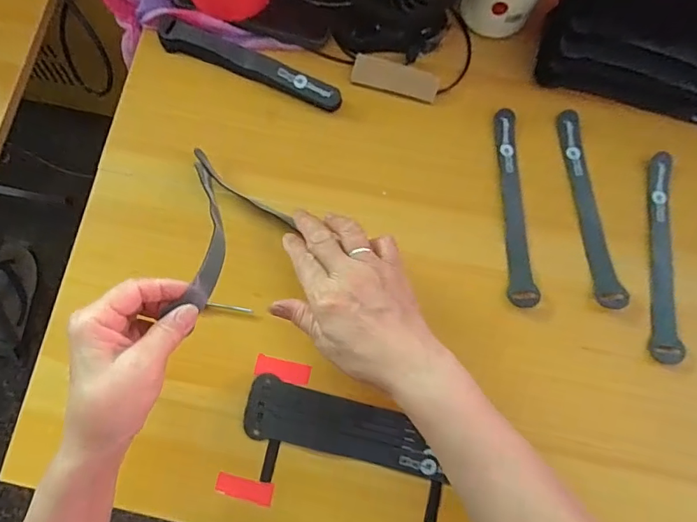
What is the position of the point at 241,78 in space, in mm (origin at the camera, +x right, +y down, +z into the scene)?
(-109, -176, 480)

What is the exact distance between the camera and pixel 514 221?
0.473 meters

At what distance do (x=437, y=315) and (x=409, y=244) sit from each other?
0.237 ft

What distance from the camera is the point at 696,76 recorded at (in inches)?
19.58

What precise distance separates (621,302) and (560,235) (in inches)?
3.08

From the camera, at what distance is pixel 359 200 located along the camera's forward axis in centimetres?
47.2

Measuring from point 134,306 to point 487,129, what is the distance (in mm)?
375

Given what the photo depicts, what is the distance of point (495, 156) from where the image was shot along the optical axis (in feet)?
1.624

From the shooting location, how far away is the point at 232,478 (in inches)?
14.48

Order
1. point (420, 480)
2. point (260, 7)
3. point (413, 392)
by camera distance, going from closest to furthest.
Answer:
point (413, 392) → point (420, 480) → point (260, 7)

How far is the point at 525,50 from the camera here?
0.547 meters

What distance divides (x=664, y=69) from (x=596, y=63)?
5.5 centimetres

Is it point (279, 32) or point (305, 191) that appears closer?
point (305, 191)

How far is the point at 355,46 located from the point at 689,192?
34.8cm

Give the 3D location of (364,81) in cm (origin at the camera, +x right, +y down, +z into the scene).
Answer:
(1.1, -17.6, 50.6)

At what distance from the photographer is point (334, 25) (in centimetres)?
51.7

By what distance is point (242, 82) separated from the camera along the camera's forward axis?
48.0 cm

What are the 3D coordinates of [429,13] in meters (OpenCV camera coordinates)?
(0.072, -0.234, 0.507)

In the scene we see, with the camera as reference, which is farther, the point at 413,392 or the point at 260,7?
the point at 260,7

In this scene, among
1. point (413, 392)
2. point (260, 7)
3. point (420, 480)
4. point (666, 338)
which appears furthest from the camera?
point (260, 7)

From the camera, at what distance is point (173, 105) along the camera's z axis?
462 mm

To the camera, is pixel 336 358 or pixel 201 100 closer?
pixel 336 358

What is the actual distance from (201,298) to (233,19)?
1.058 ft
